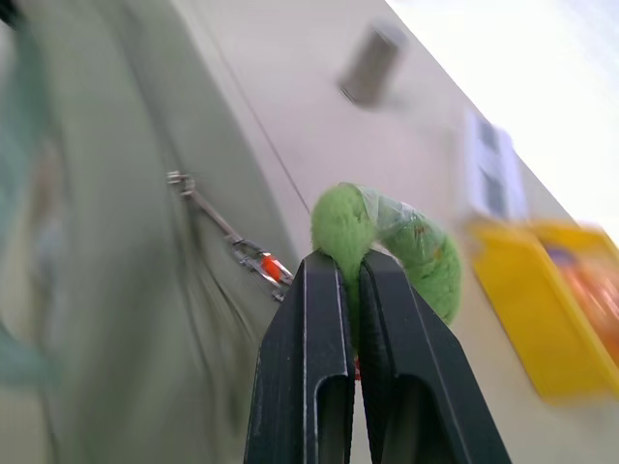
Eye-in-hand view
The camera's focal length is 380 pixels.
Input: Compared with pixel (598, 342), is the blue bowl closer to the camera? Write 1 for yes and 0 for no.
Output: not in the image
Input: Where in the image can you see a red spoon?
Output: not found
